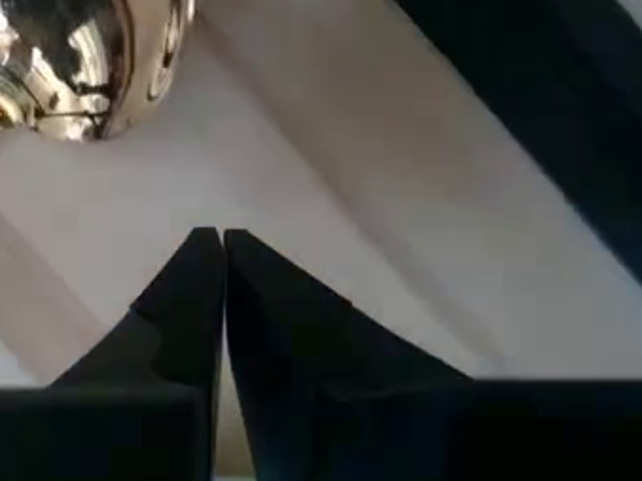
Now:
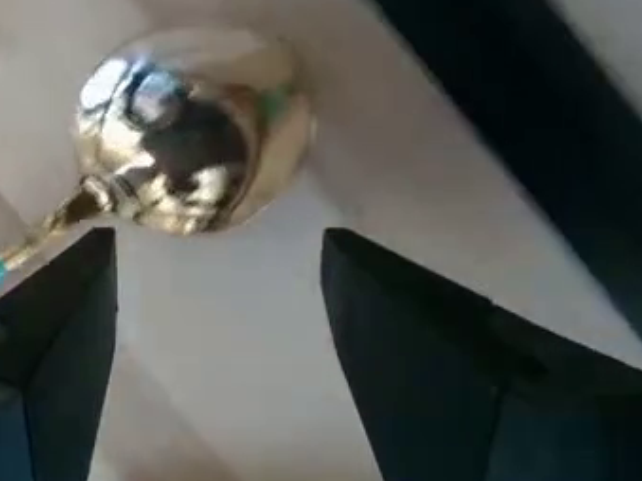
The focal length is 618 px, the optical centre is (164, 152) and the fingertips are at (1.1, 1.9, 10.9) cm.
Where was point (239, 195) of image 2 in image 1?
[127, 71]
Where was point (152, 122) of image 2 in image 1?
out of view
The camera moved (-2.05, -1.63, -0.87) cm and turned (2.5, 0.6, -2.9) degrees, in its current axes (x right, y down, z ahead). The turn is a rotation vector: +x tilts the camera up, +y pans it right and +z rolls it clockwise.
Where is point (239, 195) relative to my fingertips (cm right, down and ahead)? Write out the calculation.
In image 1: (127, 71)
Lens distortion: small
Without the rotation = (127, 71) rotated by (-2.5, -0.6, 2.9) degrees = (124, 96)
Shift in x = 124 - 239 = -115 px
Pixels from centre = 124 - 164 = -40 px
Depth = (focal length * move right - pixels from centre * move ahead) / shift = (618 * (-2.05) - (-40) * (-0.87)) / (-115) = (-1266.9 - 34.8) / (-115) = -1301.7 / (-115) = 11.3 cm
Right of the camera = (x - centre x) * depth / focal length = (239 - 164) * 11.3 / 618 = 1.4 cm
Down from the camera = (y - centre y) * depth / focal length = (195 - 152) * 11.3 / 618 = 0.8 cm
From the fingertips = (right, down, depth) - fingertips = (1.4, 0.8, 11.3) - (1.1, 1.9, 10.9) = (0.3, -1.1, 0.4) cm
Between the fingers? maybe
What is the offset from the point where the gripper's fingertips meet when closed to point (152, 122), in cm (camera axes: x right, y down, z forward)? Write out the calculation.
In image 1: out of view, so can't triangulate
Depth by eye ~ 10.8 cm
Right of the camera = (x - centre x) * depth / focal length = (152 - 164) * 10.8 / 618 = -0.2 cm
Down from the camera = (y - centre y) * depth / focal length = (122 - 152) * 10.8 / 618 = -0.5 cm
From the fingertips = (right, down, depth) - fingertips = (-0.2, -0.5, 10.8) - (1.1, 1.9, 10.9) = (-1.3, -2.4, -0.1) cm
Between the fingers? no
